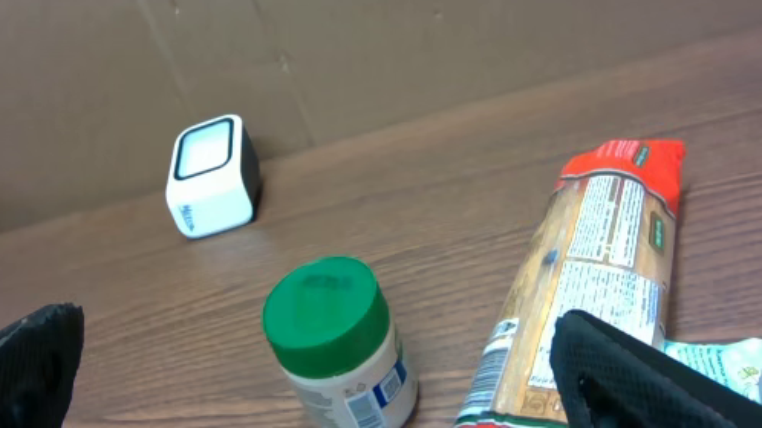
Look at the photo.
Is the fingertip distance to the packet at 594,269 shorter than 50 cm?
Yes.
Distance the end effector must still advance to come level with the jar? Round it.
11 cm.
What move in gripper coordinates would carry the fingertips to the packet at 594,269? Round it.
14 cm to the right; 9 cm down; 14 cm forward.
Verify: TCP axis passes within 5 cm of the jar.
No.
